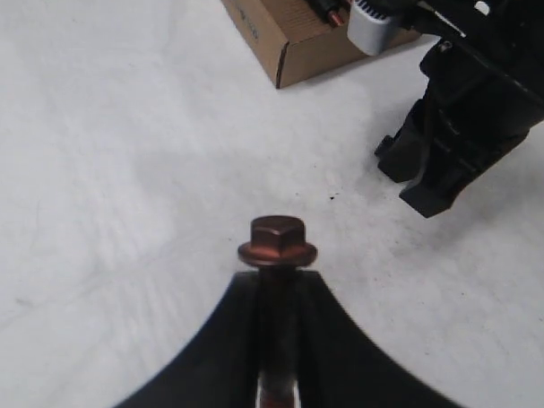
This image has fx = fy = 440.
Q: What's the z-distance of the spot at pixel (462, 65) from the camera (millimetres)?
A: 219 millimetres
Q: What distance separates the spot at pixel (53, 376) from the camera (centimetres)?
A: 25.8 centimetres
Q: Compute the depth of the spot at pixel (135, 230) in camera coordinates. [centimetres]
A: 29.7 centimetres
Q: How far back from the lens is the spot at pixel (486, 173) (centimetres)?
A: 33.9 centimetres
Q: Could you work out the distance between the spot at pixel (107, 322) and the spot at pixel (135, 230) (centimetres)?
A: 6.0 centimetres
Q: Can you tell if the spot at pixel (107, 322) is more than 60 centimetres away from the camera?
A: no
